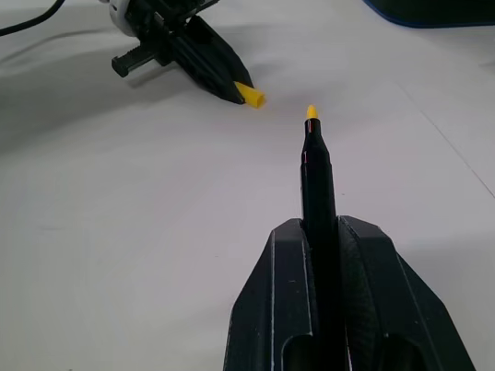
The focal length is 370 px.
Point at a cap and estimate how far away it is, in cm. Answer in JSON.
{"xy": [251, 95], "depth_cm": 29.4}
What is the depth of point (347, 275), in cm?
7.8
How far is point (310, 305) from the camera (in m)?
0.062
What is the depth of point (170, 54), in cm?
30.0
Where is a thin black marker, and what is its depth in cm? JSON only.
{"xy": [317, 168], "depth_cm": 9.9}
